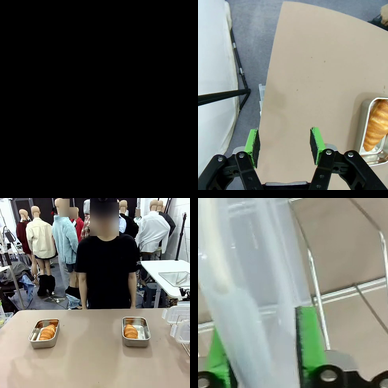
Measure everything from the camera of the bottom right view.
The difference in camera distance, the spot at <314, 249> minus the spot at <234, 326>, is 6.4 in.
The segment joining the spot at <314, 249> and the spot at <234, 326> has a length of 6.7 in.
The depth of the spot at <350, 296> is 11.8 in.
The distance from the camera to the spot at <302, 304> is 11.4 in.
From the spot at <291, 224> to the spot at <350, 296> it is 3.2 in.
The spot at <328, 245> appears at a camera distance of 10.9 in.
